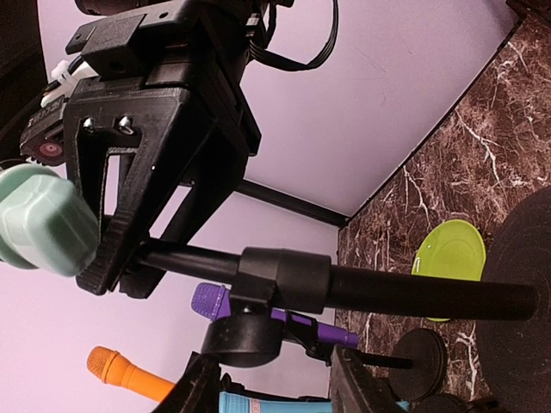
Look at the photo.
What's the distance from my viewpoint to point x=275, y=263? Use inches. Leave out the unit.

3.7

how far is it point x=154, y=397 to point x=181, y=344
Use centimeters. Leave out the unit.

26.6

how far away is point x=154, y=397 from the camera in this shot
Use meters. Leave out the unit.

0.296

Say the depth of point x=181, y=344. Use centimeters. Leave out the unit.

55.4

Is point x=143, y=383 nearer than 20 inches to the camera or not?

Yes

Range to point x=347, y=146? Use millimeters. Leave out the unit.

678

